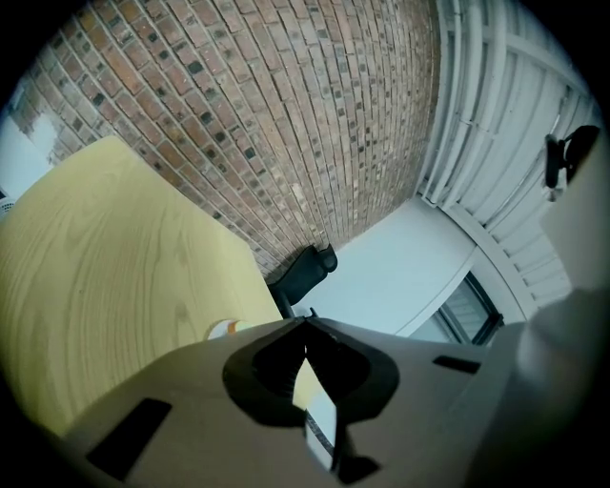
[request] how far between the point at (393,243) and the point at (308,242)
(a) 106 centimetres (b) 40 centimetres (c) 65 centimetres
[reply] (a)
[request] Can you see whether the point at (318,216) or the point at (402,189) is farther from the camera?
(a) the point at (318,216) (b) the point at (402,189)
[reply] (b)
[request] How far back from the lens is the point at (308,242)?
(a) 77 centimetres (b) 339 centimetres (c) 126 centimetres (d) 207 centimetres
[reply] (c)
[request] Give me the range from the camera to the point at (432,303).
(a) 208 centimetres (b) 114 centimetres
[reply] (b)
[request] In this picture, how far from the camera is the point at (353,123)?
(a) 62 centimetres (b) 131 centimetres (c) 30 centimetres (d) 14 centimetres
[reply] (a)
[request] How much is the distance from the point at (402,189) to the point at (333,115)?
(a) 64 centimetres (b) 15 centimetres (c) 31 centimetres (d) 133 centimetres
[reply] (d)
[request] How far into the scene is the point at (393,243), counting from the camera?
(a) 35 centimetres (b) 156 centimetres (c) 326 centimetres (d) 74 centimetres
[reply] (b)
